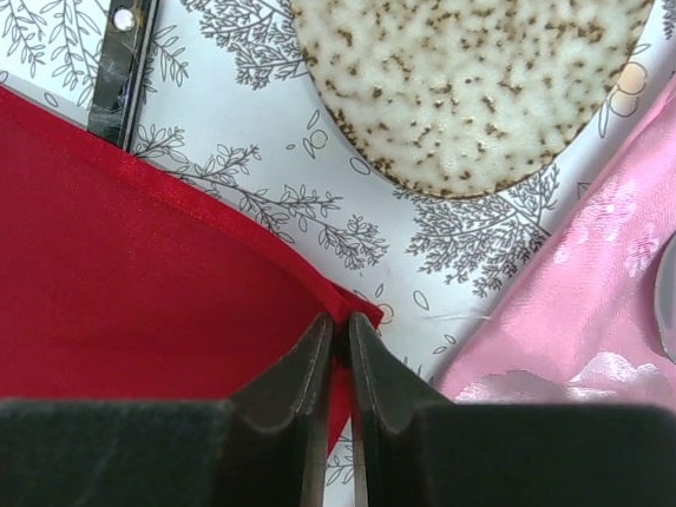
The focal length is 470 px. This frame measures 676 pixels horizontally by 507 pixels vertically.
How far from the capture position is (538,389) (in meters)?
0.156

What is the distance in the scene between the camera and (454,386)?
0.161m

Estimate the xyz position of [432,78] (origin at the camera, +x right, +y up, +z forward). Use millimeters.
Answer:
(30, 56, 148)

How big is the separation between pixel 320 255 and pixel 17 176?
10.4 cm

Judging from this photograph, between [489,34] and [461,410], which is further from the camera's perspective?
[489,34]

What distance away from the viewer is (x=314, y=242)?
6.38 inches

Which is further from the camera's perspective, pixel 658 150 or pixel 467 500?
pixel 658 150

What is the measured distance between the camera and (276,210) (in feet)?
0.527

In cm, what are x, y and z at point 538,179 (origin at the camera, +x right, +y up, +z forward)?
(6.9, 2.5, 15.8)

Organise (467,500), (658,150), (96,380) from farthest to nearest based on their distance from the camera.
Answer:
1. (96,380)
2. (658,150)
3. (467,500)

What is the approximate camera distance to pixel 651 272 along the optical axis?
0.495 ft

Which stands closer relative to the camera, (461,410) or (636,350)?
(461,410)

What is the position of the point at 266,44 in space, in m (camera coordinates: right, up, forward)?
(-0.024, 0.069, 0.153)

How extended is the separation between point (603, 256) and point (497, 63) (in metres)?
0.070

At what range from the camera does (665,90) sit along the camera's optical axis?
14.1 cm

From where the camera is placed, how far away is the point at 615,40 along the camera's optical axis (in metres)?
0.144

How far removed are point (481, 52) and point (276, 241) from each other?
89 mm

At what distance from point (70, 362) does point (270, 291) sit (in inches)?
3.12

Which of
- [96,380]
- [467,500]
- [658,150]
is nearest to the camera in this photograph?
[467,500]

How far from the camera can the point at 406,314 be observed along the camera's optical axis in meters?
0.165

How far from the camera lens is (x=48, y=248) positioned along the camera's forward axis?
0.158m

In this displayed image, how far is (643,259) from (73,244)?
7.50 inches

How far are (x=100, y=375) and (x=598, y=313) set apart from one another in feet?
0.573
